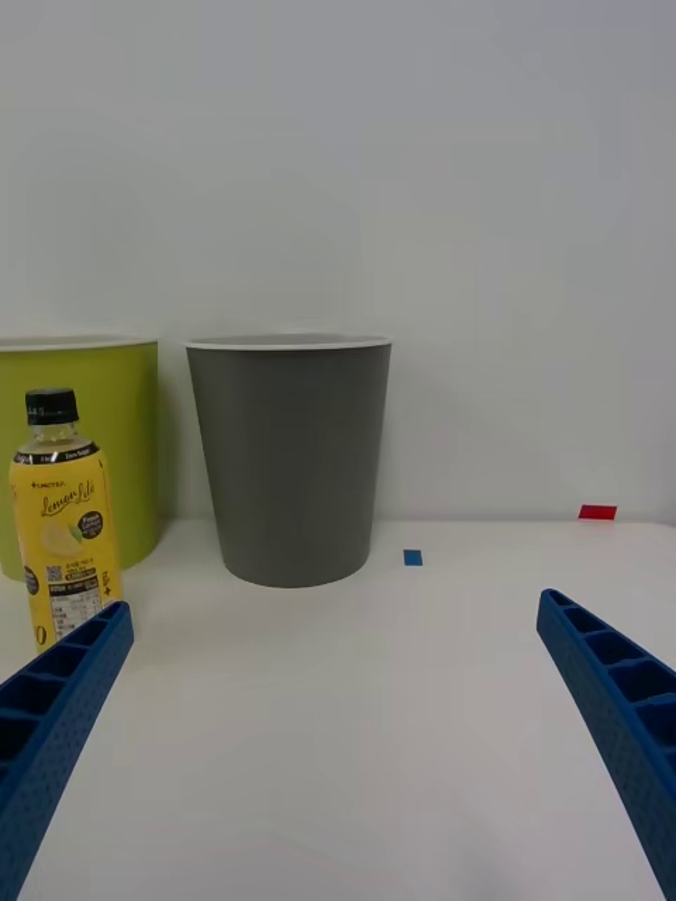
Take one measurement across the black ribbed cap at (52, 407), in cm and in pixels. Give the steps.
Physical size ~ 2.2 cm
Edges: (52, 389), (52, 423)
Size in pixels = 423 - 389 = 34 px
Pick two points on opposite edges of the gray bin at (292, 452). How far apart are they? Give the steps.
Physical size ~ 16.6 cm
Edges: (206, 460), (378, 460)
Size in pixels = 378 - 206 = 172 px
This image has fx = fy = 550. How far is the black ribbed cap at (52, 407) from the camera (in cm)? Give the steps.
Depth = focal length * physical size / size in pixels = 550 * 2.2 / 34 = 35.6 cm
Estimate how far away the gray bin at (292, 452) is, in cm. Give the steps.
Depth = focal length * physical size / size in pixels = 550 * 16.6 / 172 = 53.1 cm
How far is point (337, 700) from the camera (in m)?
0.380
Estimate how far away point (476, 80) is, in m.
0.551
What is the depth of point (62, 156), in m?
0.581
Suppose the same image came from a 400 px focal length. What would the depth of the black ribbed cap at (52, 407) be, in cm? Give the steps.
Depth = focal length * physical size / size in pixels = 400 * 2.2 / 34 = 25.9 cm
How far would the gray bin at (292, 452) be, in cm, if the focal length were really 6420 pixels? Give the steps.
Depth = focal length * physical size / size in pixels = 6420 * 16.6 / 172 = 619.6 cm
